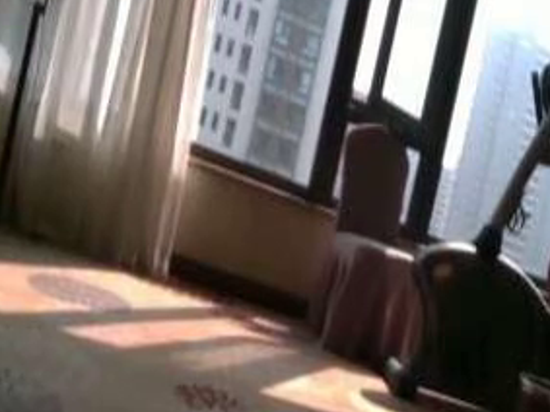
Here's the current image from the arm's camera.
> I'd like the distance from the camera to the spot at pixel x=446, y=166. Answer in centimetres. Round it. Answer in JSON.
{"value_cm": 362}
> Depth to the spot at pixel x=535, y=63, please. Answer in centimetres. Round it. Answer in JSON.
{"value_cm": 362}
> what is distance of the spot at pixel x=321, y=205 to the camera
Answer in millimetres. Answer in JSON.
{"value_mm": 3484}
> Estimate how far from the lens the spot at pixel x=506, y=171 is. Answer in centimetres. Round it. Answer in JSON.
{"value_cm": 361}
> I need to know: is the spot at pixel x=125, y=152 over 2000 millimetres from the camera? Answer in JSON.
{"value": true}
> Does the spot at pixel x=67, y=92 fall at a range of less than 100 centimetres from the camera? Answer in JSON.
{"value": false}
